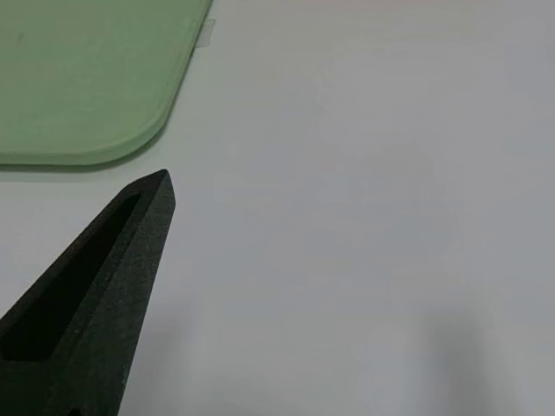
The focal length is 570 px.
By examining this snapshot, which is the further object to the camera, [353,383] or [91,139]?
[91,139]

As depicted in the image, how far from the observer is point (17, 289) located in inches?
8.91

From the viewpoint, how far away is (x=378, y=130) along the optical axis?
27.3 cm

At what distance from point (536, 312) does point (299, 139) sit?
0.132 metres

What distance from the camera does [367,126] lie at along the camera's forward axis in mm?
276

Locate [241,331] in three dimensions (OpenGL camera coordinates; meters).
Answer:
(-0.012, -0.044, -0.204)

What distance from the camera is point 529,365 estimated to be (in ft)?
0.603

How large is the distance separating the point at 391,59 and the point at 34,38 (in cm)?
20.7

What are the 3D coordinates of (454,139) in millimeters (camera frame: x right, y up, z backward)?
(85, 33, -265)

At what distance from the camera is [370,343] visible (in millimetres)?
196

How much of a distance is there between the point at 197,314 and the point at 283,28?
199mm

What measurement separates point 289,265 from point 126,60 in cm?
17.2

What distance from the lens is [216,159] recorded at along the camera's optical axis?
268mm

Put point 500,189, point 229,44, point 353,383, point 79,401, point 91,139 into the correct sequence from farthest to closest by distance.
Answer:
point 229,44, point 91,139, point 500,189, point 353,383, point 79,401

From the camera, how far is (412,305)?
205 millimetres

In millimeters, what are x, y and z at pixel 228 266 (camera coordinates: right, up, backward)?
(-18, -23, -224)

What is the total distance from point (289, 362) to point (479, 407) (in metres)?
0.064

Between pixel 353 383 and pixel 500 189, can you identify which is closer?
pixel 353 383

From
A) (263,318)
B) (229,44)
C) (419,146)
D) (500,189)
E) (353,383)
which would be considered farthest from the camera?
(229,44)

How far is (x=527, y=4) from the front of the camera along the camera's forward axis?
0.346m

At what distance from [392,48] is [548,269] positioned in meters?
0.164

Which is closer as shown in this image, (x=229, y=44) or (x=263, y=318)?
(x=263, y=318)

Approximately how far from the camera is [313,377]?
7.44 inches
